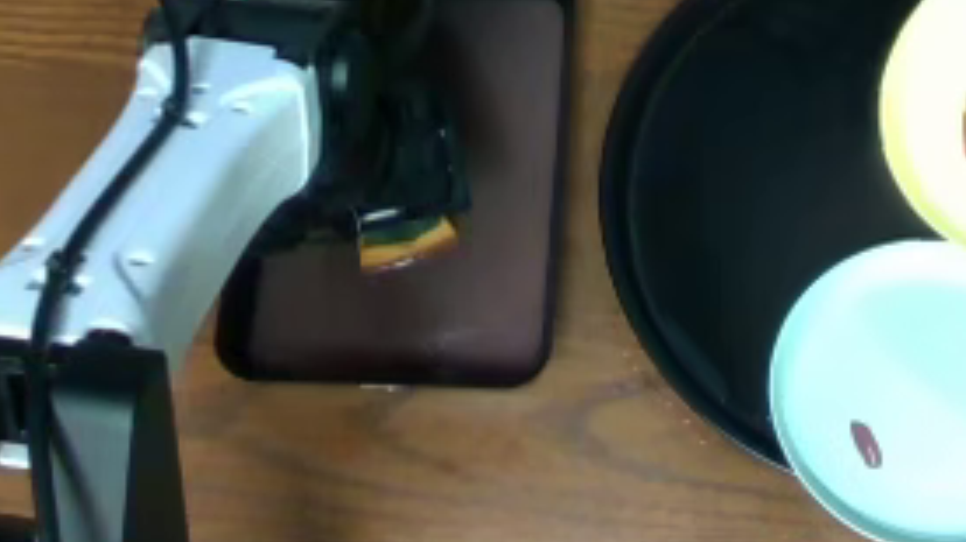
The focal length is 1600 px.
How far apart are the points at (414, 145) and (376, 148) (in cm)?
5.6
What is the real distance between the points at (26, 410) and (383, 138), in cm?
29.9
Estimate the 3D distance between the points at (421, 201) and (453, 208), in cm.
2.4
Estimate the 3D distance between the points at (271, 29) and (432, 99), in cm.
19.7
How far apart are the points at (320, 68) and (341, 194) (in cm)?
15.3
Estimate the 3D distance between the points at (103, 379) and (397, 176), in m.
0.360
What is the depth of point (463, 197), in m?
0.820
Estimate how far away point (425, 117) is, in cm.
81.0
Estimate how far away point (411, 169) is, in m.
0.803
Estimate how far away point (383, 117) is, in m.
0.770
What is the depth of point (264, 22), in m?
0.623
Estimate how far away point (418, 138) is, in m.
0.807
